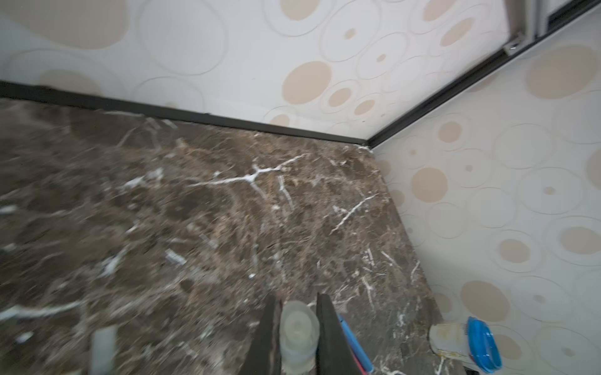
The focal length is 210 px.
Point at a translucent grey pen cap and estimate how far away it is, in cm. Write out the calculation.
Pixel: (299, 328)
Edge pixels: (279, 337), (318, 338)
Size in the image = sqrt((318 - 279)^2 + (338 - 337)^2) = 39 px
Real size ≈ 1.3 cm
Depth = focal length * real size / size in the image = 210 * 1.3 / 39 = 7.0 cm
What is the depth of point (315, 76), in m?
0.411
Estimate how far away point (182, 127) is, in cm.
32.7
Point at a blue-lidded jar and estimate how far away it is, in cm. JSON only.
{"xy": [464, 340], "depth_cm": 45.6}
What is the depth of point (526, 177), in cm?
51.9
